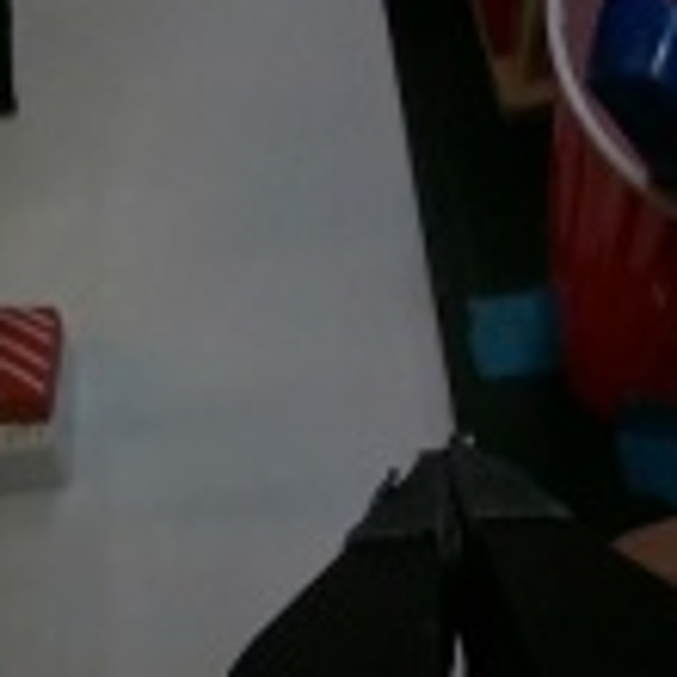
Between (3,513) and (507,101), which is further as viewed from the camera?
(507,101)

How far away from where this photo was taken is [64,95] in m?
0.363

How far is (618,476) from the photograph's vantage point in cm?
30.7

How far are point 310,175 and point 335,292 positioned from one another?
0.039 m

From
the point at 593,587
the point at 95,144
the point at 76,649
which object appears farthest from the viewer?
the point at 95,144

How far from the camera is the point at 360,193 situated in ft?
1.147

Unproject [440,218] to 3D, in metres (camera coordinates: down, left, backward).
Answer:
(-0.032, -0.037, -0.348)

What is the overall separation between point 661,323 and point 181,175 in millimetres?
175

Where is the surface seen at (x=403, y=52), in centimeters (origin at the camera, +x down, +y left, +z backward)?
(-8.4, -2.6, -37.9)

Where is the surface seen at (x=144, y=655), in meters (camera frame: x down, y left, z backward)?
(0.069, 0.056, -0.282)

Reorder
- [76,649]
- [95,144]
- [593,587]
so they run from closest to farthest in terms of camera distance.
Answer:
[593,587] < [76,649] < [95,144]

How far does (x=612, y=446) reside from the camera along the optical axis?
1.023ft

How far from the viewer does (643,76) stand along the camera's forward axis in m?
0.196

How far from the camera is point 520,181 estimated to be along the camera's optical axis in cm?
35.6

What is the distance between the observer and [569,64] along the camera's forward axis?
0.240 m

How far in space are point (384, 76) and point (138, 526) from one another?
16.0 cm

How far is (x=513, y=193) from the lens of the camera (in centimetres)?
35.3

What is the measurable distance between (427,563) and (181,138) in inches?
10.64

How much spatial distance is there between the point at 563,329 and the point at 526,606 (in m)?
0.218

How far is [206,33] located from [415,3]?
0.084 m

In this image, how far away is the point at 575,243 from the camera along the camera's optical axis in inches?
10.41

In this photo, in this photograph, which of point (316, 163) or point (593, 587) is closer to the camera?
point (593, 587)

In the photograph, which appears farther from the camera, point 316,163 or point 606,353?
point 316,163
